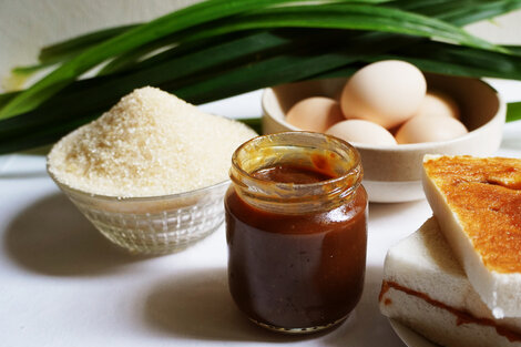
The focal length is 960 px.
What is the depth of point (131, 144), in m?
0.52
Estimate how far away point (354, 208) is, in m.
0.46
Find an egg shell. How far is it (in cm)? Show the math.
Pixel: (384, 93)
Edges: (340, 103), (425, 82)
Span in the image = √((425 - 340)² + (103 - 82)²) = 88 px
Real span ≈ 5.2 cm
Distance = focal length × real span / span in the image = 960 × 5.2 / 88 = 56.7 cm
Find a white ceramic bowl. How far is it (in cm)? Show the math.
Pixel: (404, 157)
Edges: (264, 126), (501, 135)
Span in the image = √((501 - 264)² + (135 - 126)²) = 237 px
Real span ≈ 13.8 cm
Distance = focal length × real span / span in the image = 960 × 13.8 / 237 = 55.9 cm
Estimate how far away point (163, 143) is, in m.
0.52
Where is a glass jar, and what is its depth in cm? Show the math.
Pixel: (296, 230)
Edges: (296, 132), (296, 332)
Span in the image = 332 - 132 = 200 px
Real span ≈ 9.5 cm
Distance = focal length × real span / span in the image = 960 × 9.5 / 200 = 45.6 cm
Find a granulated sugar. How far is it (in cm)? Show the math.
Pixel: (147, 148)
Edges: (48, 161), (254, 134)
Span in the image = √((254 - 48)² + (161 - 134)²) = 208 px
Real span ≈ 11.3 cm
Distance = focal length × real span / span in the image = 960 × 11.3 / 208 = 52.2 cm
